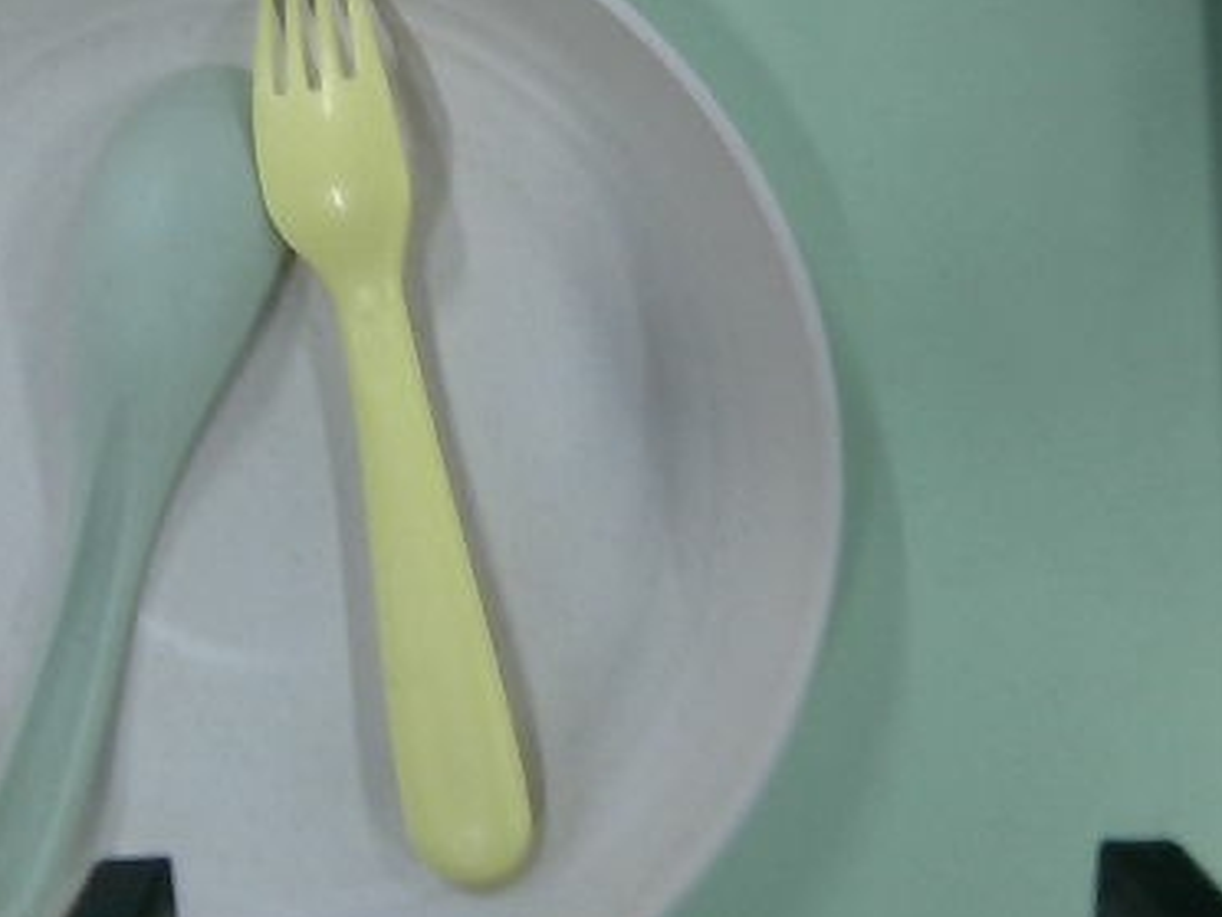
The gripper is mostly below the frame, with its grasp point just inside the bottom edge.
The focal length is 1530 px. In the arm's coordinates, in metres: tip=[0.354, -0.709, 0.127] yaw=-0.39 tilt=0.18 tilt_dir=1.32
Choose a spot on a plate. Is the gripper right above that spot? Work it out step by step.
Plate: at (678, 497)
Going straight down, the gripper lands at: (603, 705)
Gap right in the image: about 0.014 m
Gap up in the image: about 0.037 m
Image right, in the arm's axes = (cos(yaw), sin(yaw)) = (cos(-0.39), sin(-0.39)) = (0.925, -0.380)
Image up, in the arm's axes = (-sin(yaw), cos(yaw)) = (0.380, 0.925)
Move = gap right * image right + gap up * image up = 0.014 * (0.925, -0.380) + 0.037 * (0.380, 0.925) = (0.027, 0.029) m
Goal = tip + move = (0.354, -0.709) + (0.027, 0.029) = (0.381, -0.680) m
Length of the move = sqrt(0.027^2 + 0.029^2) = 0.040 m
Lined up (within 0.02 m)? 0.040 >= 0.02, so no
